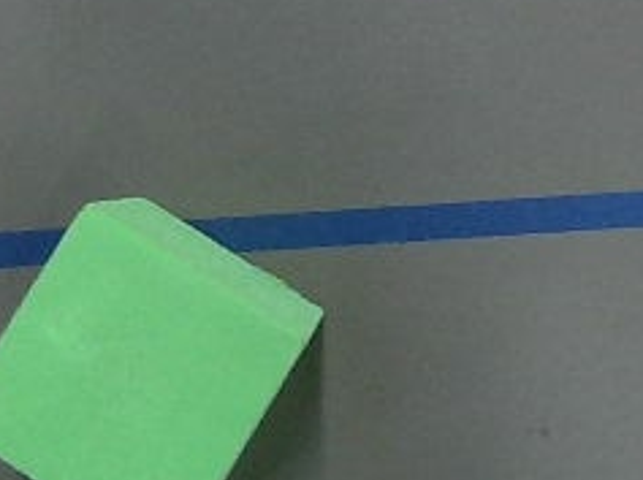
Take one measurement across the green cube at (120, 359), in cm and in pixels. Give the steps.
Real size ≈ 5.9 cm
Edge pixels: (26, 301), (244, 437)
Size in pixels = √((244 - 26)² + (437 - 301)²) = 257 px
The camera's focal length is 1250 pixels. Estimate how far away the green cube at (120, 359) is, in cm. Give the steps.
Depth = focal length × real size / size in pixels = 1250 × 5.9 / 257 = 28.7 cm
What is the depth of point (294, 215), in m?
0.346
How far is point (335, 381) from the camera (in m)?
0.343
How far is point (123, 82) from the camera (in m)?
0.350
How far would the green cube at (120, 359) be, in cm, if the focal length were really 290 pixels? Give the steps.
Depth = focal length × real size / size in pixels = 290 × 5.9 / 257 = 6.7 cm
